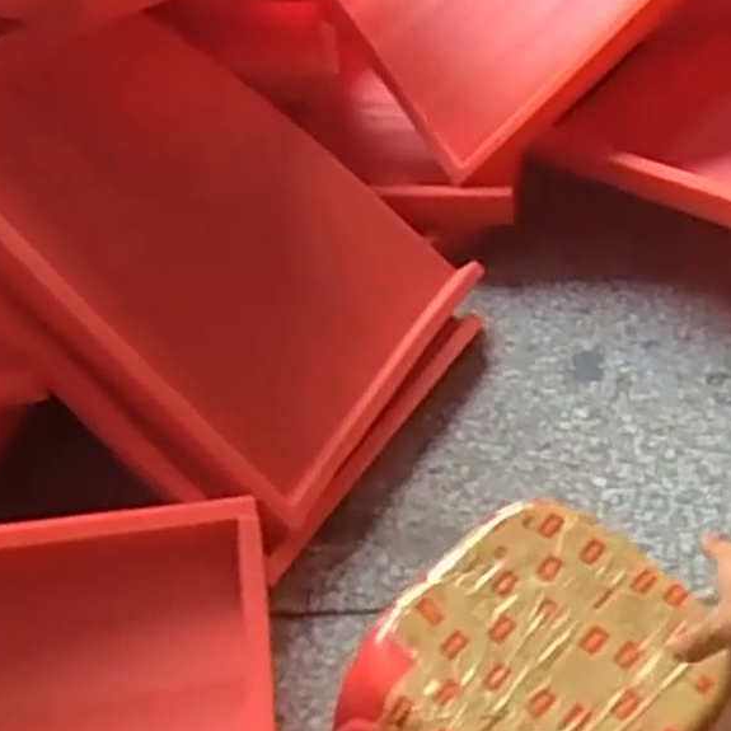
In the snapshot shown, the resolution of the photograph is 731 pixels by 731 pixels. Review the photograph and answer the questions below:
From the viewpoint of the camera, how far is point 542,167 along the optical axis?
1.381 metres

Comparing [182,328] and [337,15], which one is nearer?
[182,328]

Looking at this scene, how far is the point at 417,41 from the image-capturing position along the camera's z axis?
4.787 feet

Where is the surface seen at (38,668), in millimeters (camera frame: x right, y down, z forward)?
(-292, 270, 909)

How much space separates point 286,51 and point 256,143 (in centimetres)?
21.5

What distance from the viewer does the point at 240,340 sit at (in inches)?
44.74

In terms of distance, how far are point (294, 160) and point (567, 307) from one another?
41.2 centimetres

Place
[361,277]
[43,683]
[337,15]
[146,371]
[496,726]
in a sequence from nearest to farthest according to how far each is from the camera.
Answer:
1. [496,726]
2. [43,683]
3. [146,371]
4. [361,277]
5. [337,15]

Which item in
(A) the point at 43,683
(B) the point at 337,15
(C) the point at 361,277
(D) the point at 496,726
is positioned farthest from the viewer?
(B) the point at 337,15

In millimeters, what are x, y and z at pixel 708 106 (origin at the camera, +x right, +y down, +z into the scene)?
(498, -376, 1426)

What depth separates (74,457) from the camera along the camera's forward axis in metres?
1.067

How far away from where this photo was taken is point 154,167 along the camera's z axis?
3.761ft

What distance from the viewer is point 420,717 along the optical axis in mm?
722

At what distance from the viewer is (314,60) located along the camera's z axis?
142.1cm

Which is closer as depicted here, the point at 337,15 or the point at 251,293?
the point at 251,293

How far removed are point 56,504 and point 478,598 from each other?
51.6 cm

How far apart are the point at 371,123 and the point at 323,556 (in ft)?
2.126

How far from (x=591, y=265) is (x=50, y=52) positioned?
0.730m

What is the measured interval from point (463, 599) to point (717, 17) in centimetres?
99.2

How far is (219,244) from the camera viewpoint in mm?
1171

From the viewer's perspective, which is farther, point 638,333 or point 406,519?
point 638,333

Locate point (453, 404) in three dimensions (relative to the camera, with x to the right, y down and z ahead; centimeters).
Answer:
(10.9, 4.8, 123.9)

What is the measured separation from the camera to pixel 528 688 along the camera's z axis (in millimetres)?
735
